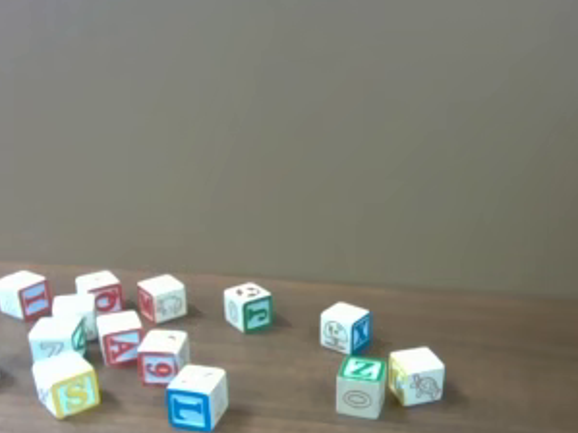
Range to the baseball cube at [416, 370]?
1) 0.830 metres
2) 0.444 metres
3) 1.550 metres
2)
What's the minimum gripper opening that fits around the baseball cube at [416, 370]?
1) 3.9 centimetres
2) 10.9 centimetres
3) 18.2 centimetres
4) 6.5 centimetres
1)
